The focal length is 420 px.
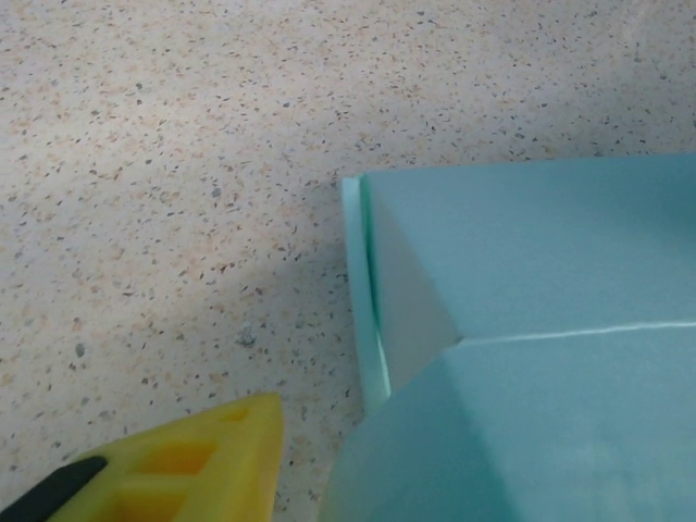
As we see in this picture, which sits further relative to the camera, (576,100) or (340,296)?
(576,100)

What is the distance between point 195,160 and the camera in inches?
8.01

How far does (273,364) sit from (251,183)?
86 mm

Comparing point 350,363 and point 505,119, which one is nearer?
point 350,363

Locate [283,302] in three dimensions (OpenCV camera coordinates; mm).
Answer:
(-26, 17, 173)

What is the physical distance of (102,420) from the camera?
0.498 ft

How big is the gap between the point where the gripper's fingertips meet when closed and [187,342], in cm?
9.6

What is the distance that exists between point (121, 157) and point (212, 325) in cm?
10.1

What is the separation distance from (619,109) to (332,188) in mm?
164

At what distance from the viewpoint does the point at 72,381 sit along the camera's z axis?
15.7cm

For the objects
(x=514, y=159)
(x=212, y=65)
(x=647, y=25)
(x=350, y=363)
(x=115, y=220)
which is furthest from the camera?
(x=647, y=25)

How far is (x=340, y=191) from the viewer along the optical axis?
198 mm

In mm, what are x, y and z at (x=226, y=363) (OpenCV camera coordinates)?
(-46, 40, 162)

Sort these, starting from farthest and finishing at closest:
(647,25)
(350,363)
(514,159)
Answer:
1. (647,25)
2. (514,159)
3. (350,363)

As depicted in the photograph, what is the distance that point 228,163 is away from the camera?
0.668 ft

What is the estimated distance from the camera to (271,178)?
0.656ft

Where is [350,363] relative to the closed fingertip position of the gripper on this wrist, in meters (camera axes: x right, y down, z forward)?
(0.000, 0.006, 0.070)

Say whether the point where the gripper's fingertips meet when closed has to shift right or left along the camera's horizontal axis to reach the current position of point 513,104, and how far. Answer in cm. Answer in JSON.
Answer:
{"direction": "right", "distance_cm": 8.8}

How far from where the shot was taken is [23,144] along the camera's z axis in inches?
8.07

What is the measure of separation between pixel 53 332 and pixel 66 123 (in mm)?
111

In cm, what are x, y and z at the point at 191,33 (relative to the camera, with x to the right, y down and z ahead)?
(-9.1, -13.2, 24.3)

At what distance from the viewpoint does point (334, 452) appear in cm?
15.0

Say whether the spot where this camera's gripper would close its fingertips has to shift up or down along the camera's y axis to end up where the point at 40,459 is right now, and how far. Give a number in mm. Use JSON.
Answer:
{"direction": "down", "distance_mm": 35}

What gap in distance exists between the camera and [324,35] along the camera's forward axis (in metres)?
0.246

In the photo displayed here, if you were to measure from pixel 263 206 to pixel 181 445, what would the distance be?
5.34 inches

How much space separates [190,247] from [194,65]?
11.4cm

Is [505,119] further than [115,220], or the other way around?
[505,119]
